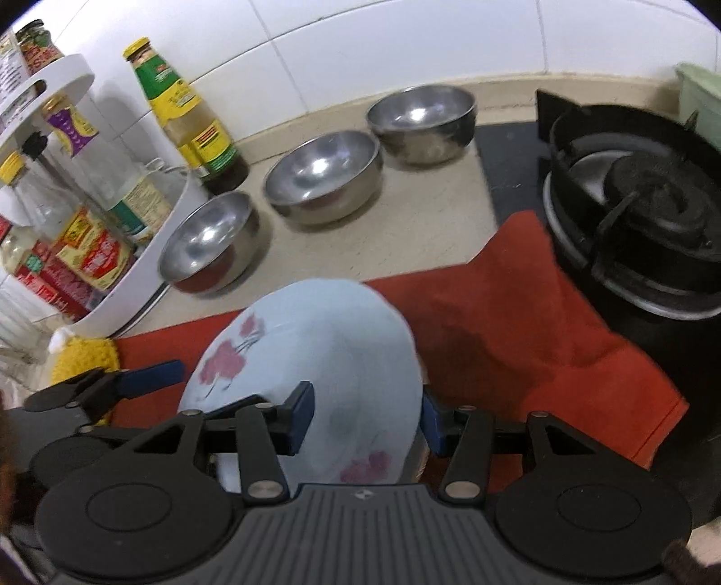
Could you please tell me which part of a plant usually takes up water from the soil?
The roots usually take up water from the soil.
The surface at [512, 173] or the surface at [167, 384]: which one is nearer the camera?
surface at [167, 384]
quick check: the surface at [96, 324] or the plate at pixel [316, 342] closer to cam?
plate at pixel [316, 342]
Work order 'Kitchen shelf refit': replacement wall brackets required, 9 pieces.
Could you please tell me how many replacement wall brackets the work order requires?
The work order requires 9 pieces.
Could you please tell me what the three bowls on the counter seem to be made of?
They seem to be made of shiny metal, possibly stainless steel.
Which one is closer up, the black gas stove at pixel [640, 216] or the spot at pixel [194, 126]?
black gas stove
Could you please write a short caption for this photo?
A robot gripper reaches toward a kitchen counter set with dishes, bottles and a stove.
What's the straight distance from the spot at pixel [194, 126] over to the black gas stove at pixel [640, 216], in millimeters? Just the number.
473
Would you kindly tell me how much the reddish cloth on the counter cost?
I'm sorry, but the photo doesn't show what the cloth cost, so I can't tell.
